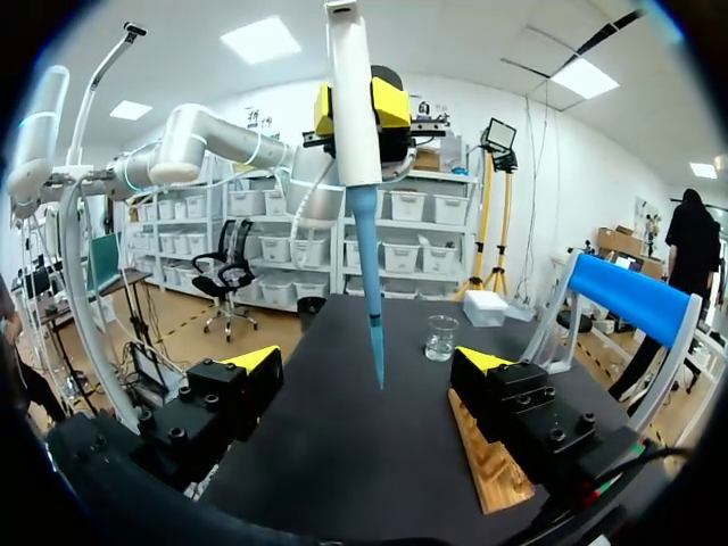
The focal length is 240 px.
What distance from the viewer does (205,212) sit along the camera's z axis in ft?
6.838

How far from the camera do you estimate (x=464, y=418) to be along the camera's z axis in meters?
0.289

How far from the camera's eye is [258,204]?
197.8 centimetres

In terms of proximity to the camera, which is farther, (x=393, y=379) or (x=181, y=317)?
(x=181, y=317)

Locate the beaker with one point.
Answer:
[443,338]

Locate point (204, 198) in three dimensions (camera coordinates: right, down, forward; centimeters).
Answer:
(-174.7, -71.8, 204.0)

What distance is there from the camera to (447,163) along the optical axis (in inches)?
86.25

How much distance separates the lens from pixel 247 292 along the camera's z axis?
219.2 cm

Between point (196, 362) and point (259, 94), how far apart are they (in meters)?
2.962

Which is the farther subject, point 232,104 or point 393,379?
point 232,104

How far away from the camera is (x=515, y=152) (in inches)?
81.46

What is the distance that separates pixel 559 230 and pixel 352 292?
253.6 cm

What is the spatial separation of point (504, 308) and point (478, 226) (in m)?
1.413

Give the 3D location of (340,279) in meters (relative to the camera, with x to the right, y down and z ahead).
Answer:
(-0.243, 0.113, 2.066)

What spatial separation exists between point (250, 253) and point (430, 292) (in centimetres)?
177.2

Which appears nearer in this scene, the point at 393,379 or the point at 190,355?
the point at 393,379

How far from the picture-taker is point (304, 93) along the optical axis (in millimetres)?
2157

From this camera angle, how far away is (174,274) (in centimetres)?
231.0
